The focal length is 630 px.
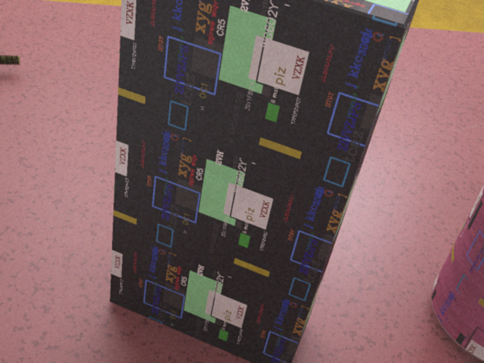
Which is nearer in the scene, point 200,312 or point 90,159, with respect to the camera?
point 200,312

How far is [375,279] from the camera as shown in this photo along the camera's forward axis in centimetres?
36.5

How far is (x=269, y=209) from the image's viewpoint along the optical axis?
249 mm

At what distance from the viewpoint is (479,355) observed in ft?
1.063

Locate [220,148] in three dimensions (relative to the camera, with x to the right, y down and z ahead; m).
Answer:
(-0.008, -0.013, 0.241)

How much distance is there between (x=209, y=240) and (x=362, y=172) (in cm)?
20.3

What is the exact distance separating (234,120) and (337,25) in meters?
0.054

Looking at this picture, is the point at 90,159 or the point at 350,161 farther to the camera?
the point at 90,159

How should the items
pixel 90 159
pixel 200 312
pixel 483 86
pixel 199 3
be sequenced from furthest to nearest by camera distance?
1. pixel 483 86
2. pixel 90 159
3. pixel 200 312
4. pixel 199 3

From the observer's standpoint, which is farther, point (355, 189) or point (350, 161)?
point (355, 189)

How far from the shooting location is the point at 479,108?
1.792 feet

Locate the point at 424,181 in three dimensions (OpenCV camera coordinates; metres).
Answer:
(0.130, 0.000, 0.449)

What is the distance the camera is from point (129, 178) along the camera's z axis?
0.268 meters

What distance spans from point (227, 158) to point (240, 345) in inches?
4.17

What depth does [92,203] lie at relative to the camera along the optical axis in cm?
37.7

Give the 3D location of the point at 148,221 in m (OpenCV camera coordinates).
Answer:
(-0.041, 0.018, 0.278)

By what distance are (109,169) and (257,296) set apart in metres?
0.166

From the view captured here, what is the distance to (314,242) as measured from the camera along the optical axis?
0.250 m

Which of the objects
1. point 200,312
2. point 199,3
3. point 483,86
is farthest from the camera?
point 483,86

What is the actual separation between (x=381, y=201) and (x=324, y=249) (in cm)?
18.3

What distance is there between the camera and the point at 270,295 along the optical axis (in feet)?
0.904

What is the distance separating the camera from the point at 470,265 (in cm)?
31.3

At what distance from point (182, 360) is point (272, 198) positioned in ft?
0.344
